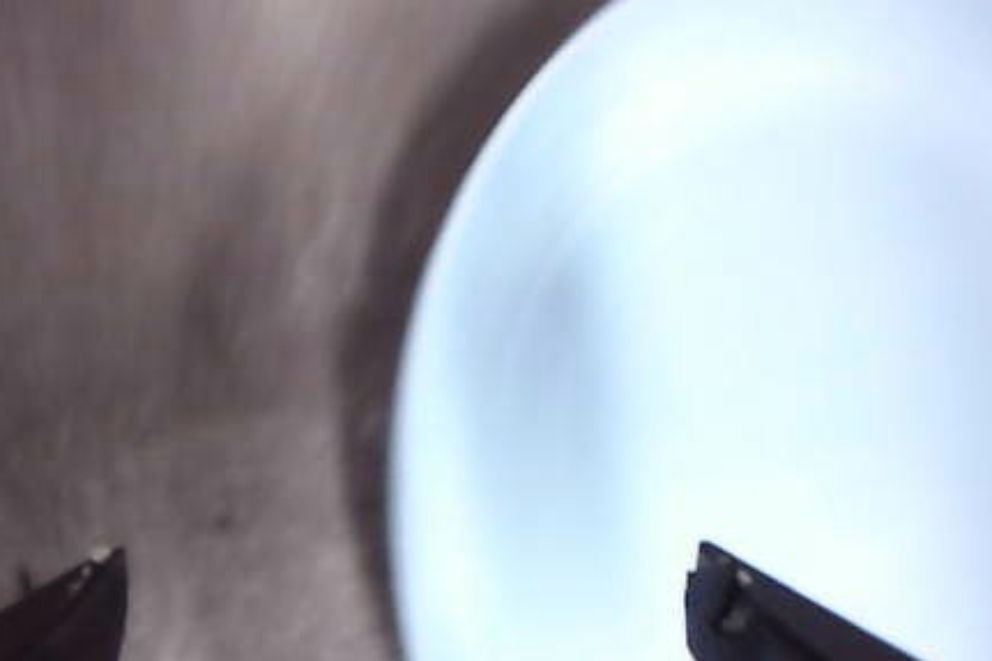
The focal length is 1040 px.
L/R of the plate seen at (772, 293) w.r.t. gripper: right
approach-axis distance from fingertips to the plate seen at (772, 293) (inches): 3.2
